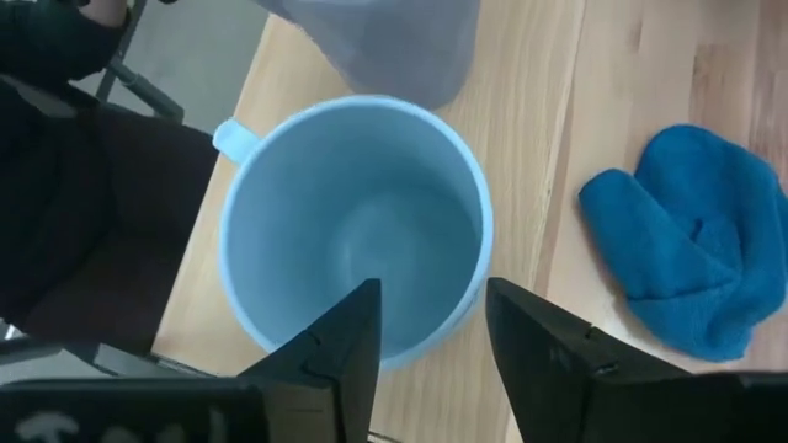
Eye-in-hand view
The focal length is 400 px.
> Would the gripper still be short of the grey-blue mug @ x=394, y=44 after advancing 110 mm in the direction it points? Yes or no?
no
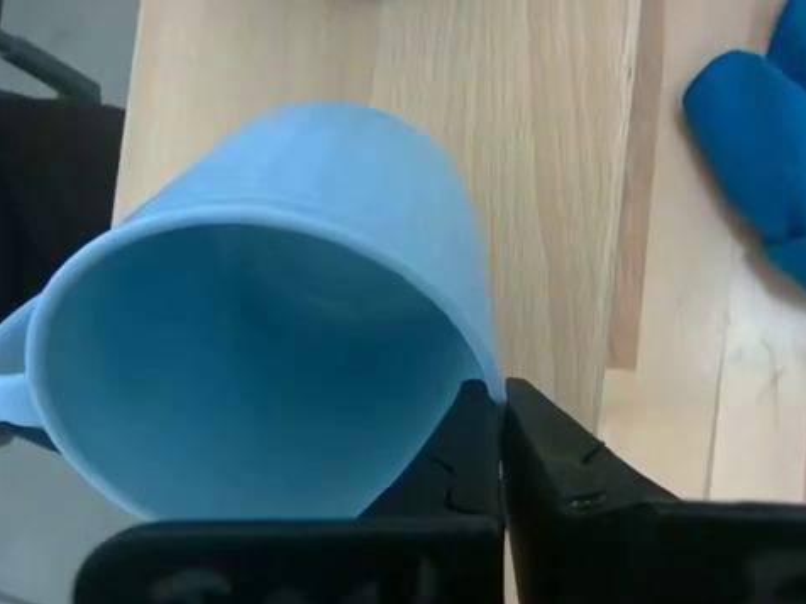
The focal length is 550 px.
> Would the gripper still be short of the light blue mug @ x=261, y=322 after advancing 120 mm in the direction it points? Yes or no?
no
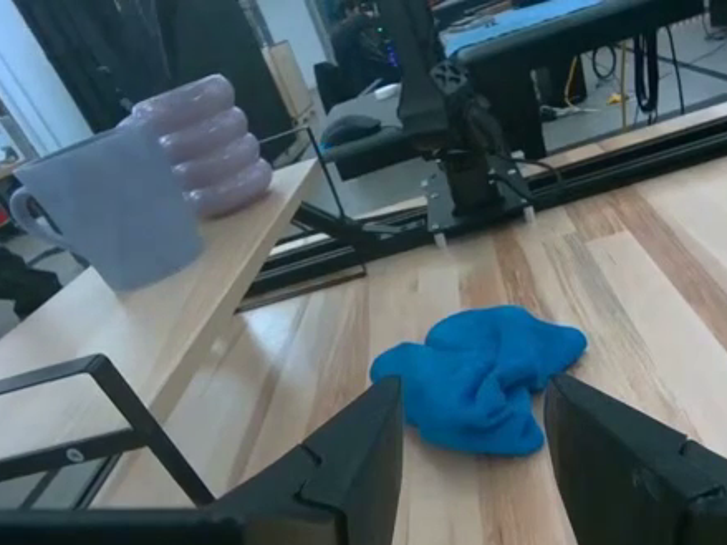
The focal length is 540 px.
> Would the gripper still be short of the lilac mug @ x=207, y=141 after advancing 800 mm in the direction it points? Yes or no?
no
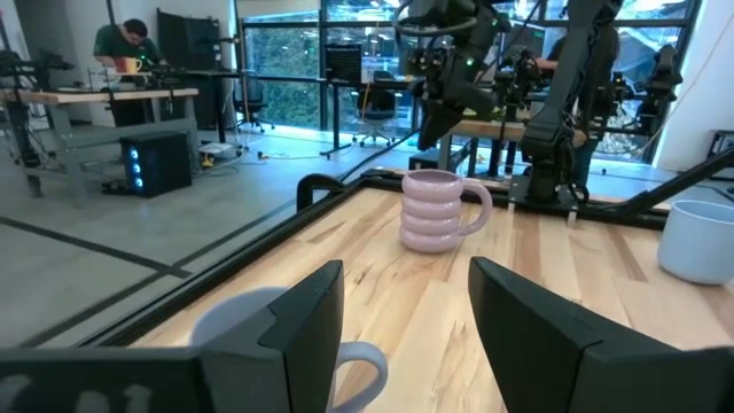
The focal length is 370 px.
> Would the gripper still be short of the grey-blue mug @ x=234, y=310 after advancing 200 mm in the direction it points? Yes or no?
no
